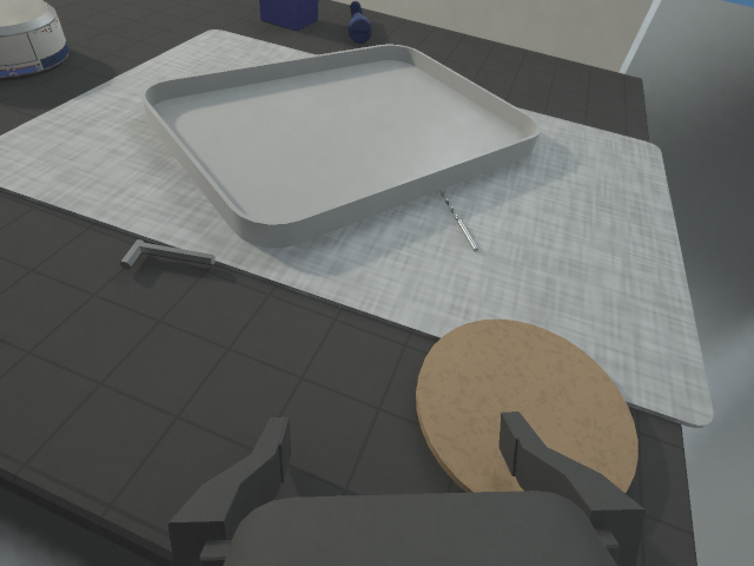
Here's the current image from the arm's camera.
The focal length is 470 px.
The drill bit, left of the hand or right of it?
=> Right
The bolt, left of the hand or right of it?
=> Left
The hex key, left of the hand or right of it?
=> Left
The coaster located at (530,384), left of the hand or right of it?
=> Right
